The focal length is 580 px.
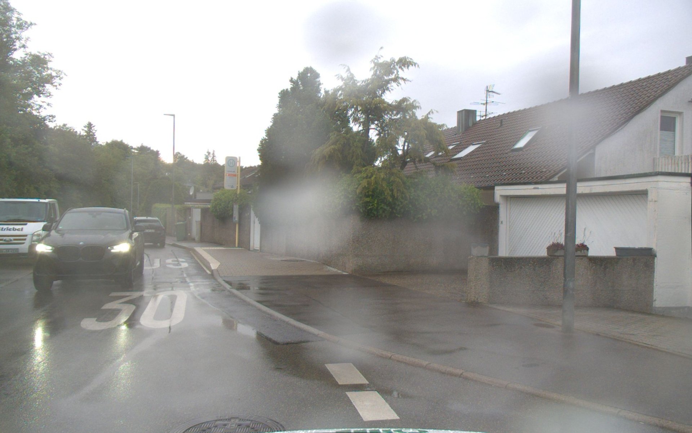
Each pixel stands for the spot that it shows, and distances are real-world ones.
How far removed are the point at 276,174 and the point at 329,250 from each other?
305 centimetres

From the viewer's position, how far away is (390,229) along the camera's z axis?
50.9 ft

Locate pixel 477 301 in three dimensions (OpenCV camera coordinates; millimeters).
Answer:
(2267, 1516, 10492)

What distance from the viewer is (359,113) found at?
51.7 feet

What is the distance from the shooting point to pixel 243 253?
810 inches

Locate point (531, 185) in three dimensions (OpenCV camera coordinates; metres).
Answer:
(4.73, -0.70, 15.34)

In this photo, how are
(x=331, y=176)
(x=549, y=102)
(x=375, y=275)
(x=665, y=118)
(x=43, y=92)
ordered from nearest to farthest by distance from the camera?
(x=375, y=275) → (x=331, y=176) → (x=665, y=118) → (x=549, y=102) → (x=43, y=92)

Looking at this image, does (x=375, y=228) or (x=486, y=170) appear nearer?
(x=375, y=228)

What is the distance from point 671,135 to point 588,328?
13411 mm

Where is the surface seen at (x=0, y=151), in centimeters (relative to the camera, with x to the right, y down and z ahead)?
(-1212, -203, 2008)

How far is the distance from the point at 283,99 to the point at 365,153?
4.33 m

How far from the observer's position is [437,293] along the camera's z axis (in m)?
11.7

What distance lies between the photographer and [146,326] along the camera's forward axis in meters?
8.20

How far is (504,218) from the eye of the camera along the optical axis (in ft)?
54.6

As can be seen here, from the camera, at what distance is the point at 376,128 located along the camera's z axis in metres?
17.2

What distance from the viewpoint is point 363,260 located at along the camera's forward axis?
15.2 metres

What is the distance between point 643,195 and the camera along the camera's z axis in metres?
12.2

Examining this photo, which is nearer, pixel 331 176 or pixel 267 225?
pixel 331 176

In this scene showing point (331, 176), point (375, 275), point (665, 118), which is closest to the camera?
point (375, 275)

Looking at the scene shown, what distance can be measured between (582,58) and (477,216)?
8.88m

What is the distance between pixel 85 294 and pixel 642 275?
10928mm

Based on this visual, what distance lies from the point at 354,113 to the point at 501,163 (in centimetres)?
758

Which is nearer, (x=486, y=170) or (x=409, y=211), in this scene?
(x=409, y=211)
